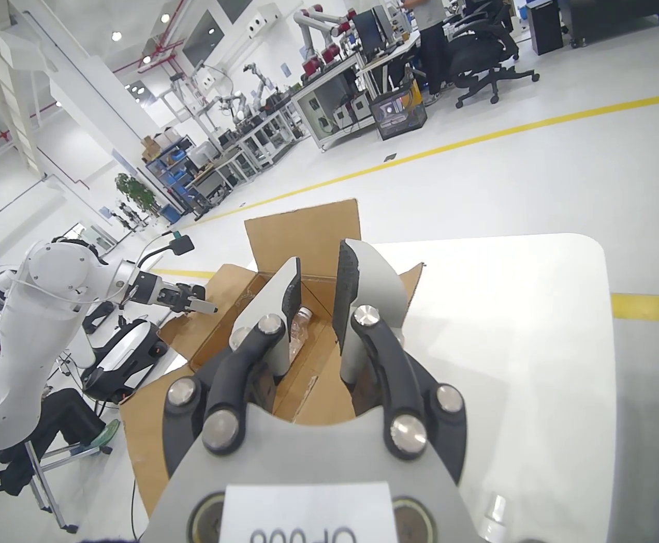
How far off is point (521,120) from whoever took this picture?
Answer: 172.1 centimeters.
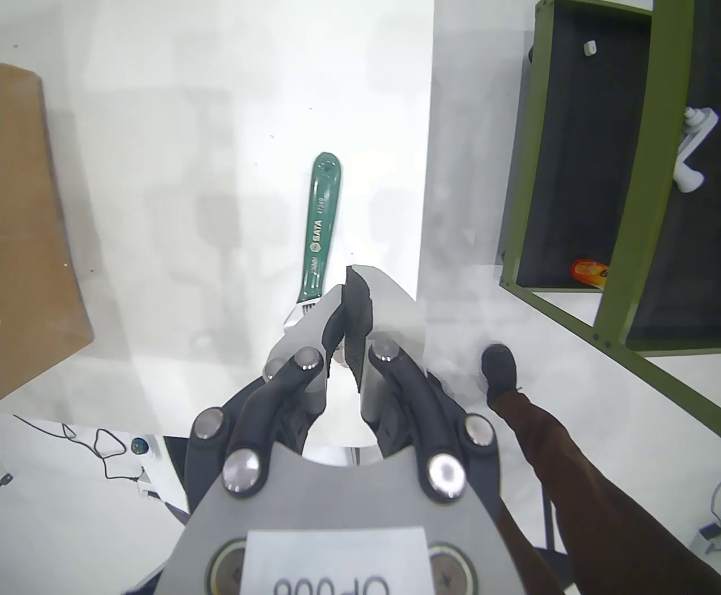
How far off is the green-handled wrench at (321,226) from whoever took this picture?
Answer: 20.5 centimeters.
